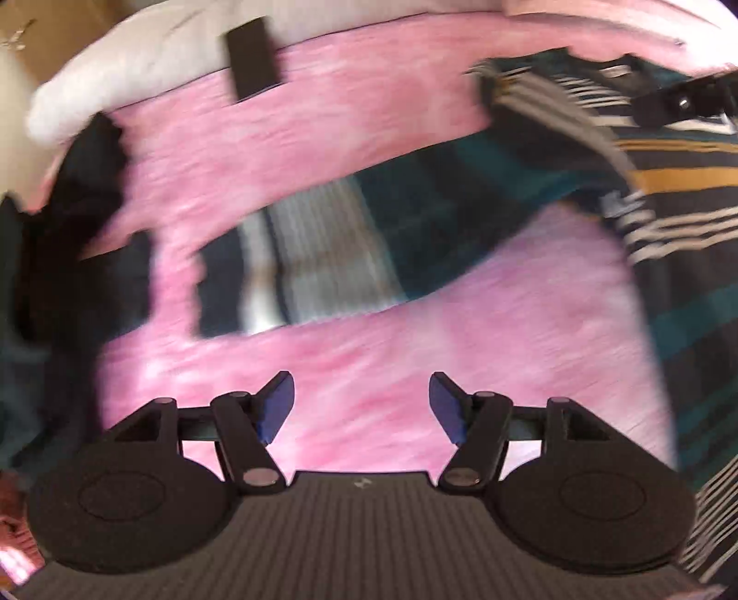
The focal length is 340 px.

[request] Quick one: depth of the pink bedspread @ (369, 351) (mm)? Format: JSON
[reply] {"result_mm": 210}
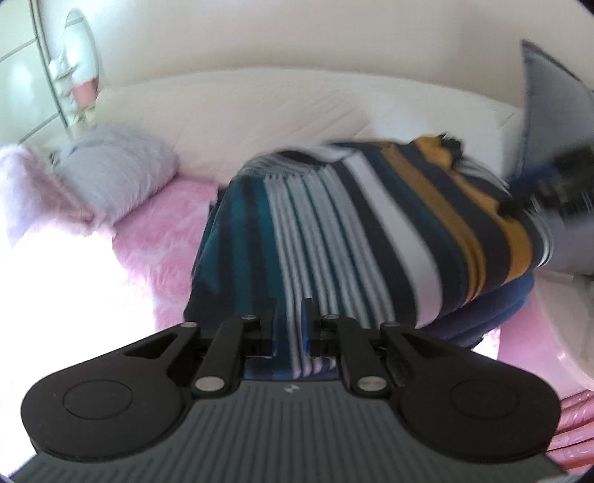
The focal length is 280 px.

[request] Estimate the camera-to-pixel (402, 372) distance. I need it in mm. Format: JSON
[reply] {"result_mm": 69}
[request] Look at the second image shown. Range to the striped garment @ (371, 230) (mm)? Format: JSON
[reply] {"result_mm": 178}
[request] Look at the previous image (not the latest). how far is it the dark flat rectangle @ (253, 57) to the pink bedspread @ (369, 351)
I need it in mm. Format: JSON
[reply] {"result_mm": 452}
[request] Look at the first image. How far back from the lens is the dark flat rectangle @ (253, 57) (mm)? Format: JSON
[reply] {"result_mm": 384}
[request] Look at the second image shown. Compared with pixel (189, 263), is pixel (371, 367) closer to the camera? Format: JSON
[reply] {"result": true}
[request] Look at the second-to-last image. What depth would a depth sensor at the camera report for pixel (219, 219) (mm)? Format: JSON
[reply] {"result_mm": 288}
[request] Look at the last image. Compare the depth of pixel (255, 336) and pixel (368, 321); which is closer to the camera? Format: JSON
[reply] {"result": "pixel (255, 336)"}
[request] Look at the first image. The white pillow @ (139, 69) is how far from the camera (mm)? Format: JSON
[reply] {"result_mm": 394}
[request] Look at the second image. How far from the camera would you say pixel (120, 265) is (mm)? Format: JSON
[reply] {"result_mm": 618}
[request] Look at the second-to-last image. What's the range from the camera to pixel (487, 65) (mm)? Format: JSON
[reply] {"result_mm": 314}
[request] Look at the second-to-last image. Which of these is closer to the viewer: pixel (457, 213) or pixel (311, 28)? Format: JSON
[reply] {"result": "pixel (457, 213)"}
